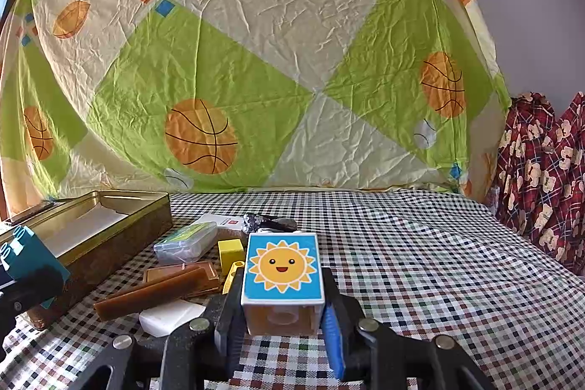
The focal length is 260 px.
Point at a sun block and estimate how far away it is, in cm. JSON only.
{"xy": [281, 297], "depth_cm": 9.2}
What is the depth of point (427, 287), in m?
0.224
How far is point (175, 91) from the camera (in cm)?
46.1
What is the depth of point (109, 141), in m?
0.499
